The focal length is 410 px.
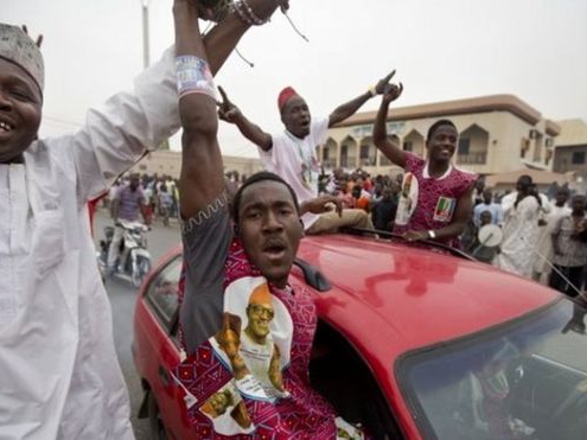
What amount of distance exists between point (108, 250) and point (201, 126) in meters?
6.75

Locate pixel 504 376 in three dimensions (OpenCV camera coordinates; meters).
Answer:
(0.76, 0.57, 1.54)

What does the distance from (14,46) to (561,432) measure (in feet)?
6.77

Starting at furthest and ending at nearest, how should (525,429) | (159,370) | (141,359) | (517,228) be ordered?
(517,228), (141,359), (159,370), (525,429)

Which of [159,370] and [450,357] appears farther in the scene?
[159,370]

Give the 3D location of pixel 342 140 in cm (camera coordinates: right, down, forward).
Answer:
(389, -646, 3345)

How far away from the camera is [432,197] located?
126 inches

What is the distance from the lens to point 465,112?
26.9 m

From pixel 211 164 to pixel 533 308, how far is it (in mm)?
1456

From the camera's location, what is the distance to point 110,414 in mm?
1212

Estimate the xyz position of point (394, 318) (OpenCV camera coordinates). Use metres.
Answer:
(0.35, 0.34, 1.45)

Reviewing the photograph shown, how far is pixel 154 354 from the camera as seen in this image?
7.51 feet

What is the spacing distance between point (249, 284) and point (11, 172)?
0.76m

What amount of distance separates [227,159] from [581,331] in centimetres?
3684

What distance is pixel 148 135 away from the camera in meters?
1.19

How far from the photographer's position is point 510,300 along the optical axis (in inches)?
68.9

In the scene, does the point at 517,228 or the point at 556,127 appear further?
the point at 556,127

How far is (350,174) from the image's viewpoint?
39.3ft

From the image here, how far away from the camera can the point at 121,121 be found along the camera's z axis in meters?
1.13

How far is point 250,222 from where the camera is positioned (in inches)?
56.8

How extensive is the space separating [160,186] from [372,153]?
20.7 m

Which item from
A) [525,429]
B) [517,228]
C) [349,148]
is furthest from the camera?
[349,148]

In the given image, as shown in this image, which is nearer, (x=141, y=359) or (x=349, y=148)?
(x=141, y=359)
